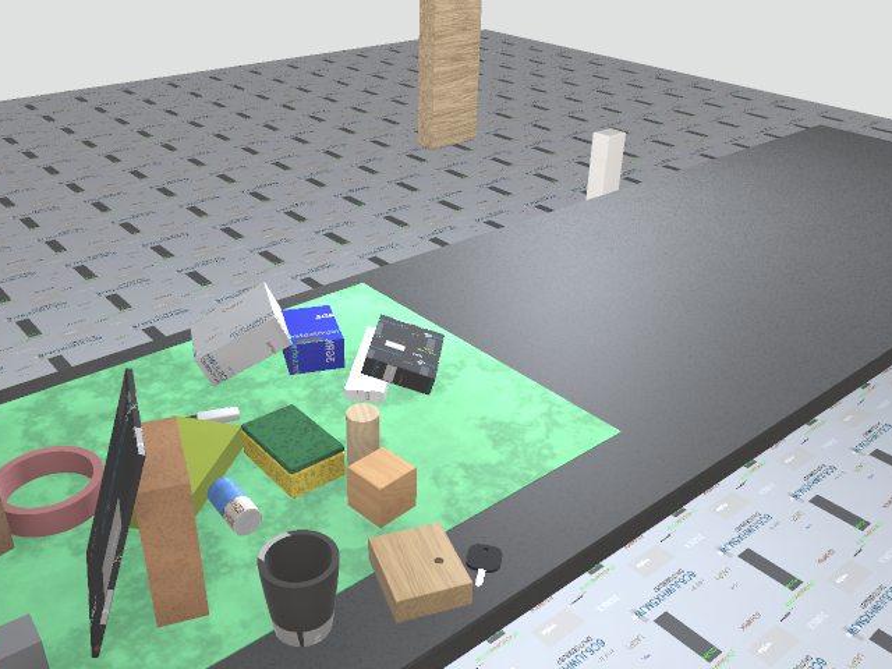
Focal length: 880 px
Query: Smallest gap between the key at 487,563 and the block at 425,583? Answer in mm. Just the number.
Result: 10
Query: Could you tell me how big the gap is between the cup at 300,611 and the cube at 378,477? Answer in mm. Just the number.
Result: 88
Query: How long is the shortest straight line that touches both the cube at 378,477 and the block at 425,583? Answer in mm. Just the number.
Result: 29
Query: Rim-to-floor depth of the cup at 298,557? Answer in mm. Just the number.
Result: 61
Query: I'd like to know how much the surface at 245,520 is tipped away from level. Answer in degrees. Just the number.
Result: 89
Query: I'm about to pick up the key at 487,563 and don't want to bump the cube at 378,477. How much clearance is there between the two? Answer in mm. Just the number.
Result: 67
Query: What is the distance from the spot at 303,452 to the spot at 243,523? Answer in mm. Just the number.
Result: 84
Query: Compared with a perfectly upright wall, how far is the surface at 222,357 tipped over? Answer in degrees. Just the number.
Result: 0
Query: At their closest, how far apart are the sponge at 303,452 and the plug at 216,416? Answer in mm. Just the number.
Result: 49
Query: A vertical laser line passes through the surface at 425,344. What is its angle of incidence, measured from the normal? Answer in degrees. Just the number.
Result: 16
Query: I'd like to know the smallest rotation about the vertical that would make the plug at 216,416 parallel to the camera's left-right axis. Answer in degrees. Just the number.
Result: 20
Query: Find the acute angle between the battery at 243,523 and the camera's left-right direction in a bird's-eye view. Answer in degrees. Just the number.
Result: 52
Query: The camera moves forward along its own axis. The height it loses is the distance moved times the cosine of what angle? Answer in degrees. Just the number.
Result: 61
